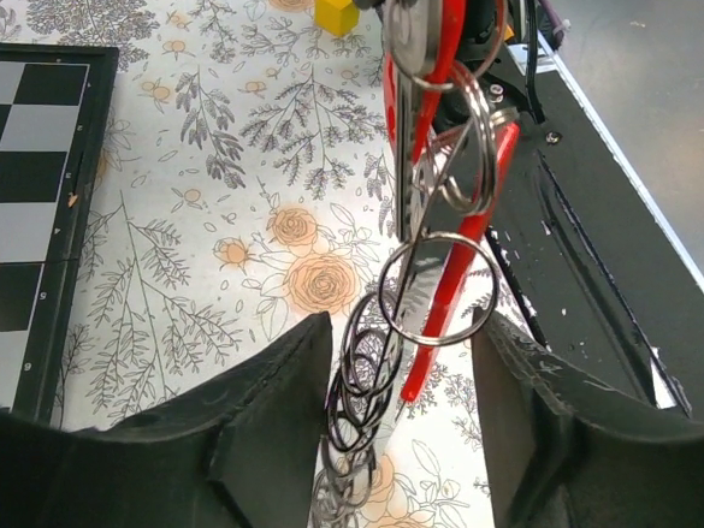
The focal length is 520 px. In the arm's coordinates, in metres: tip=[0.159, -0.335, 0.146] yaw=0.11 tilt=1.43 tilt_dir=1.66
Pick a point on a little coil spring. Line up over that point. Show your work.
Little coil spring: pixel (347, 494)
Going straight down, the gripper lands at: (368, 430)
Offset right in the image ≈ -0.008 m
Offset up in the image ≈ -0.030 m
Image right, in the arm's axes = (cos(yaw), sin(yaw)) = (cos(0.11), sin(0.11)) = (0.994, 0.110)
Image up, in the arm's axes = (-sin(yaw), cos(yaw)) = (-0.110, 0.994)
Move = offset right × image right + offset up × image up = -0.008 × (0.994, 0.110) + (-0.030) × (-0.110, 0.994) = (-0.005, -0.031) m
Goal = tip + move = (0.159, -0.335) + (-0.005, -0.031) = (0.154, -0.366) m
Length of the move = √((-0.005)² + (-0.031)²) = 0.031 m
Lined up to begin with (within 0.02 m)? 0.031 ≥ 0.02, so no
